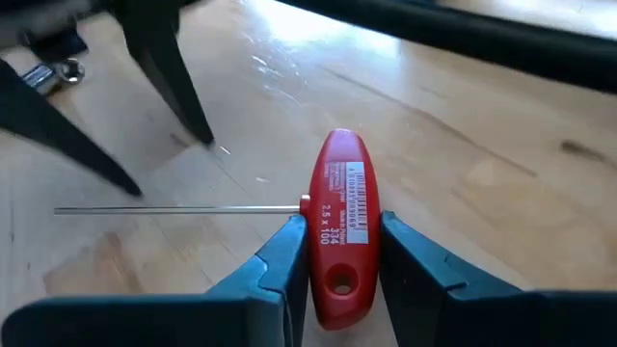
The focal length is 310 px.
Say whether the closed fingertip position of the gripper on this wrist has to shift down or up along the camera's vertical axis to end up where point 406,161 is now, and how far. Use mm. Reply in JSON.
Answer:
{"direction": "up", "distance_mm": 25}

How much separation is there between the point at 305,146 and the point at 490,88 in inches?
4.22

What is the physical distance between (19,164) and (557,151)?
0.281 meters

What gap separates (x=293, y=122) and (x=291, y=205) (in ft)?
0.180

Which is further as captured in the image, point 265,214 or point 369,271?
point 265,214

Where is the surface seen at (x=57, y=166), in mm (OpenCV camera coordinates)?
(-144, -5, 173)

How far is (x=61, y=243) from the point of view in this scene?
0.139 meters

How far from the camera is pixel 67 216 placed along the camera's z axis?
0.149 metres

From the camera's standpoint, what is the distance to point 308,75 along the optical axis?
20.0cm

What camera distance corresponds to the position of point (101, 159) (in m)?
0.123

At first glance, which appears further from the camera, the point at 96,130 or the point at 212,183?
the point at 96,130

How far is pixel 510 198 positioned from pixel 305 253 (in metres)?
0.093

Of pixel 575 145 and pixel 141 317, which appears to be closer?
pixel 141 317

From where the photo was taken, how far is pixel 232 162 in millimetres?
158

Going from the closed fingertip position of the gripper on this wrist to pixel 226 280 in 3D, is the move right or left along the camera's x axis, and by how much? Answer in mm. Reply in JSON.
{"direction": "left", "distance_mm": 29}

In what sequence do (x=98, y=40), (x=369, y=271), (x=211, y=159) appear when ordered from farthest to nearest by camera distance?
(x=98, y=40), (x=211, y=159), (x=369, y=271)

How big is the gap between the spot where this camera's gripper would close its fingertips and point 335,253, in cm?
1.8

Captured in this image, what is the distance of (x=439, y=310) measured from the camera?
0.060m

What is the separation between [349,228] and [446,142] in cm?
8.1

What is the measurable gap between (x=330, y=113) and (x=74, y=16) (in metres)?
0.124

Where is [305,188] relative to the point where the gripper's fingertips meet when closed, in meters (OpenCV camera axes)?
(-0.015, -0.012, 0.033)

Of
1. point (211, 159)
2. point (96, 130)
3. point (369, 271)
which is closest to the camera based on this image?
point (369, 271)

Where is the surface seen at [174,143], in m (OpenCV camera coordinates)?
(-0.078, -0.018, 0.173)

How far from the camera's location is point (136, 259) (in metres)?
0.129

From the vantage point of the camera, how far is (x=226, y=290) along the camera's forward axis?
58mm

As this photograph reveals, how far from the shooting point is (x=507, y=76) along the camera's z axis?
0.176 m

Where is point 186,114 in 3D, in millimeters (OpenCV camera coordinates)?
(-58, -28, 141)
